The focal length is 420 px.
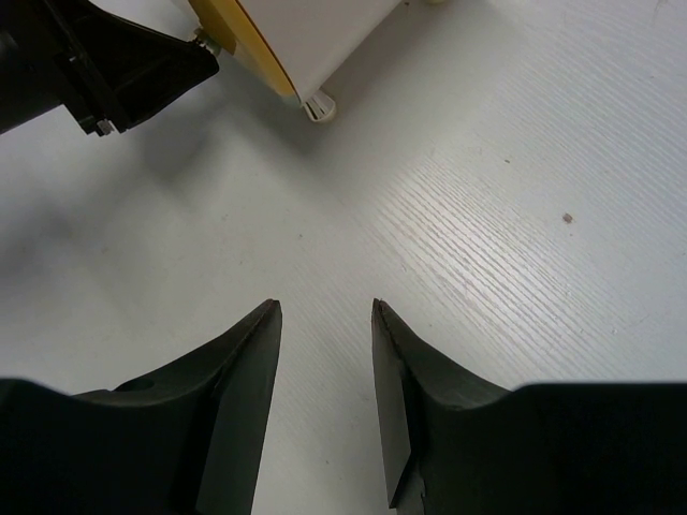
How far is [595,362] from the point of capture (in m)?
0.258

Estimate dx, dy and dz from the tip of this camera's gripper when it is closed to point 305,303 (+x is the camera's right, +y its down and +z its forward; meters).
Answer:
(-0.023, 0.013, 0.166)

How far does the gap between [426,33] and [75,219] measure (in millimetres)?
351

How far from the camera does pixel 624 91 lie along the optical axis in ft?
0.906

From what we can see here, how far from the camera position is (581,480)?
2.9 centimetres

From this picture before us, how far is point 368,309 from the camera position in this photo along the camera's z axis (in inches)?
11.89

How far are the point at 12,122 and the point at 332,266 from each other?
0.220m

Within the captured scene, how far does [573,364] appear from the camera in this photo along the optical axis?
0.261m

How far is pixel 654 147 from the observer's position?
0.873 feet

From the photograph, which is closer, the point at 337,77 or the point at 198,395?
the point at 198,395

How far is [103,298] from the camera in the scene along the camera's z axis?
36.9cm

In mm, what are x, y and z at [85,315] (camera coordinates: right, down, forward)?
(-231, 46, 372)

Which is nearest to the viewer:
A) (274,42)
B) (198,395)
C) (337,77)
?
(198,395)

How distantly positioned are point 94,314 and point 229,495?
34.5 cm

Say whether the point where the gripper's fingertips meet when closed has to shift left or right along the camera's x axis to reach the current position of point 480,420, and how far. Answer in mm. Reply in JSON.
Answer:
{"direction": "right", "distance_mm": 20}

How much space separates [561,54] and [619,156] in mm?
84

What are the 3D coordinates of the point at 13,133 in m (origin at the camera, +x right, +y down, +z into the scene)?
(-0.345, -0.136, 0.433)

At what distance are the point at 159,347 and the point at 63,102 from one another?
0.192 metres

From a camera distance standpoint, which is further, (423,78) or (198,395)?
(423,78)

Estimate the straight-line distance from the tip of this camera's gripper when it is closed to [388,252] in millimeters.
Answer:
162

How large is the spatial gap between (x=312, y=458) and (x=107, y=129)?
0.261 metres

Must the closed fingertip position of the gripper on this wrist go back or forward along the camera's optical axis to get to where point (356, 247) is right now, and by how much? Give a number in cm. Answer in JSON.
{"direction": "forward", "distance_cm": 16.2}

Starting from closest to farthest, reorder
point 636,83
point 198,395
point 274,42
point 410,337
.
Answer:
point 198,395
point 410,337
point 274,42
point 636,83

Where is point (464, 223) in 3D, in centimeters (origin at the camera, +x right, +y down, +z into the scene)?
(8.4, -2.8, 29.2)

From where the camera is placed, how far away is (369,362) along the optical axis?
0.971 ft

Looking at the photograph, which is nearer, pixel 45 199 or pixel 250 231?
pixel 250 231

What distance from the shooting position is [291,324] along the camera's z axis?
317 millimetres
